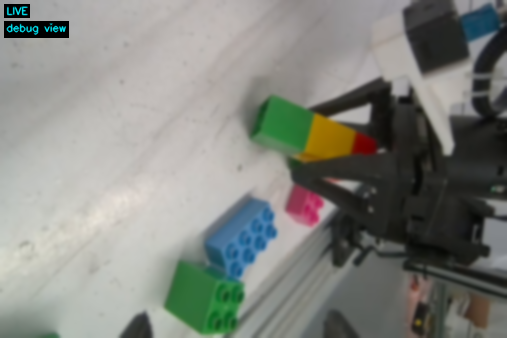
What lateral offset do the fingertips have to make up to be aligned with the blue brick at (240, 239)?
Best guess: 1.3 cm right.
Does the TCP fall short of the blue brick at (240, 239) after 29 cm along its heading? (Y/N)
N
